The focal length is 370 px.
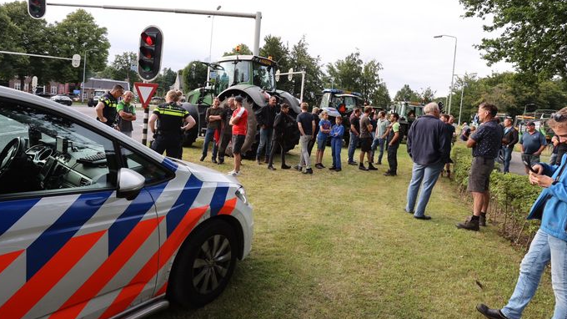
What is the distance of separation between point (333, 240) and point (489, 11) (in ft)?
55.3

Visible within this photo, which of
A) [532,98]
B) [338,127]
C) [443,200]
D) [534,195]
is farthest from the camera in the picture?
[532,98]

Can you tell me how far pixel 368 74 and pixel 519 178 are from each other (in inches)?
1505

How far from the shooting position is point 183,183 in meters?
2.80

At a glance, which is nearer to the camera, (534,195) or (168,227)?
(168,227)

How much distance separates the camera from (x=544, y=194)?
114 inches

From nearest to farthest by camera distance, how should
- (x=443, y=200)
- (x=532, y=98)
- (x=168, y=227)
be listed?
(x=168, y=227) < (x=443, y=200) < (x=532, y=98)

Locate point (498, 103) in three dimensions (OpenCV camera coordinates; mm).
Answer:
(36203, -9396, 63422)

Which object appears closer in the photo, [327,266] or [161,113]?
[327,266]

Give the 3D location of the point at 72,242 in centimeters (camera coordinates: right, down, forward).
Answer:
(-119, 47, 204)

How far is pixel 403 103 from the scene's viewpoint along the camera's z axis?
24.4m

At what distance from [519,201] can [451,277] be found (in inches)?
83.3

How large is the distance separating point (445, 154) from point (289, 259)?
11.2 ft

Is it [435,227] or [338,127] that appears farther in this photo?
[338,127]

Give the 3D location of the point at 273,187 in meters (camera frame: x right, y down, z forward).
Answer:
(-0.22, 0.58, 7.70)

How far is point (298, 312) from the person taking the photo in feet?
10.4

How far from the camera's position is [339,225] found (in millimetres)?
5560

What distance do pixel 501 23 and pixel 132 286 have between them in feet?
60.0

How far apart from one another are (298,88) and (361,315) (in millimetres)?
42586

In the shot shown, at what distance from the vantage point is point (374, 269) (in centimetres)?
414

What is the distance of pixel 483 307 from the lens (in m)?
3.39

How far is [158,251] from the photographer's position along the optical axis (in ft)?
8.40

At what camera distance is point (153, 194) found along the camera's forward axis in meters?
2.52
